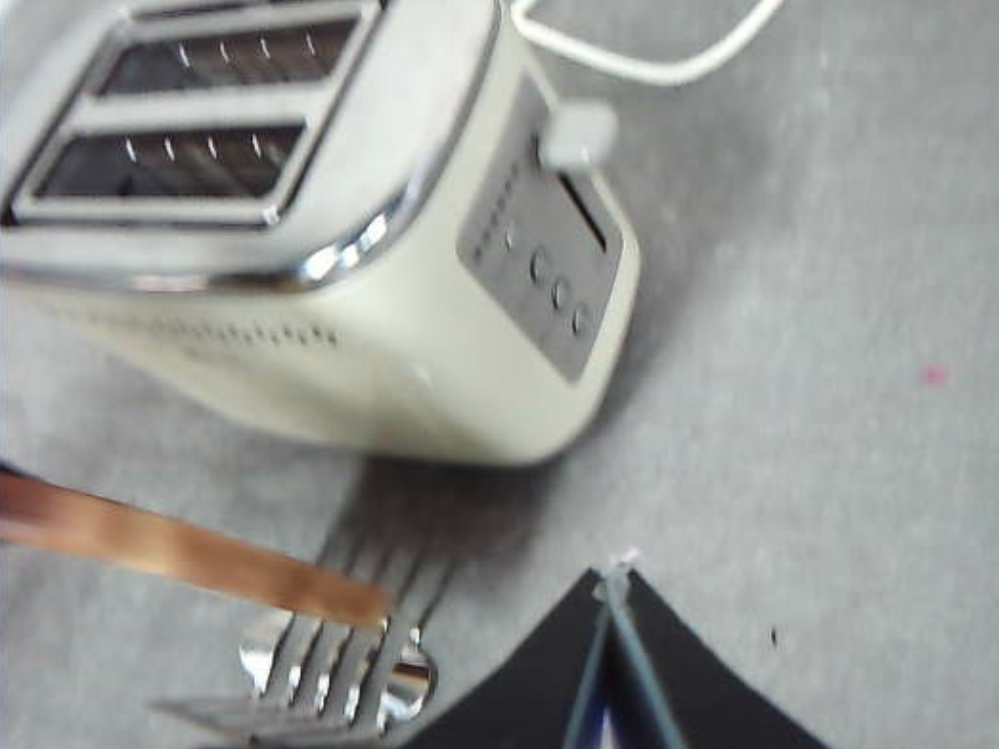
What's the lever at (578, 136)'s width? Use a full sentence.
The lever at (578, 136) has a width of 3.0 centimetres.
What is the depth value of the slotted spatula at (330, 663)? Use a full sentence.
In camera coordinates, the slotted spatula at (330, 663) has a depth of 42.5 centimetres.
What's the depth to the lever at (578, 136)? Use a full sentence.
The distance from the camera to the lever at (578, 136) is 32.3 centimetres.
